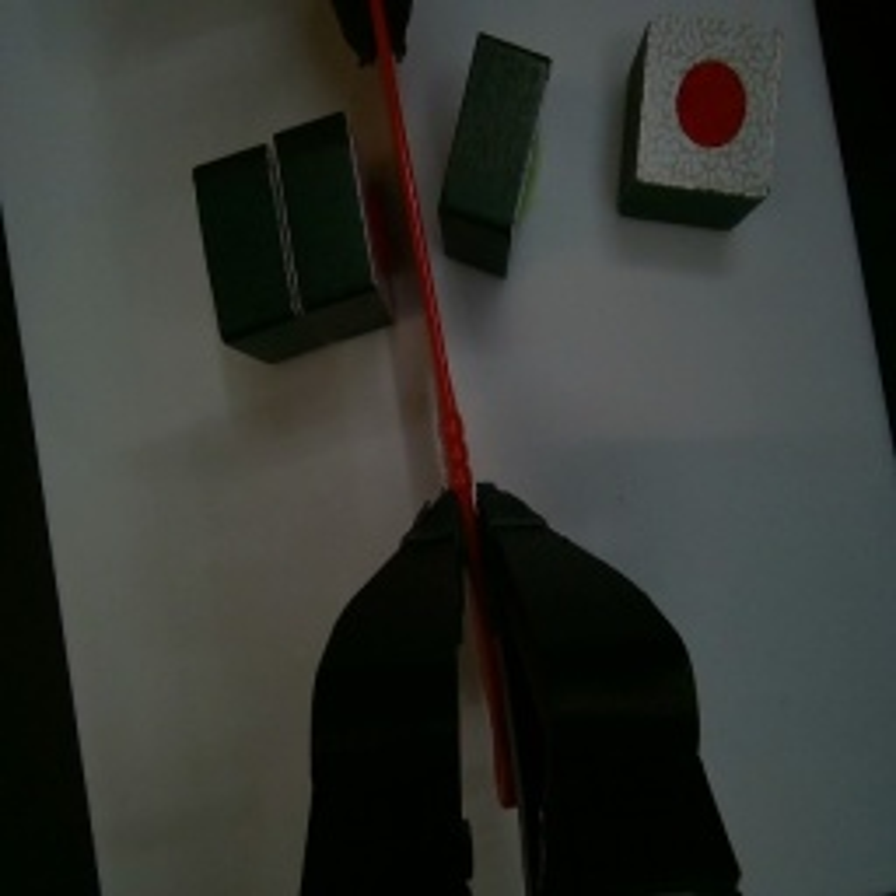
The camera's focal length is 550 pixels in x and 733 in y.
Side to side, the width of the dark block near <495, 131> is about 1.8 centimetres.
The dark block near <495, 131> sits 12.2 centimetres from the camera.
